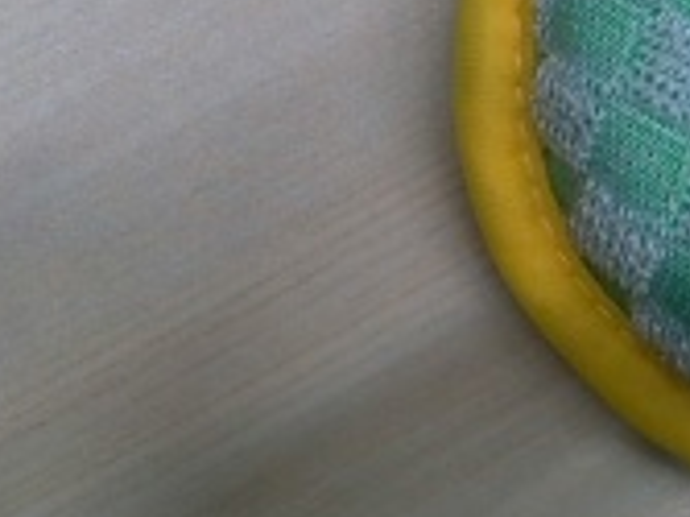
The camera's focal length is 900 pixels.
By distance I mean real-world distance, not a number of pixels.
Report the point-to-point distance between the spot at pixel (x=497, y=262) and the spot at pixel (x=489, y=72).
Roughly 2.5 centimeters in a straight line.
Give me the direct distance from the spot at pixel (x=92, y=134) to the spot at pixel (x=159, y=175).
That's roughly 1.2 centimeters.
How far is the spot at pixel (x=336, y=26) from where the picture was taken?
I'd say 13.3 centimeters.
Checking: how far is the spot at pixel (x=159, y=175) from my camera right now?
Roughly 13.1 centimeters from the viewpoint.
Distance of the spot at pixel (x=200, y=444) from the lens?
Looks like 12.8 centimeters.
Measure how far the spot at pixel (x=336, y=26) and the spot at pixel (x=200, y=444) are from each other.
Best guess: 6.4 centimeters.
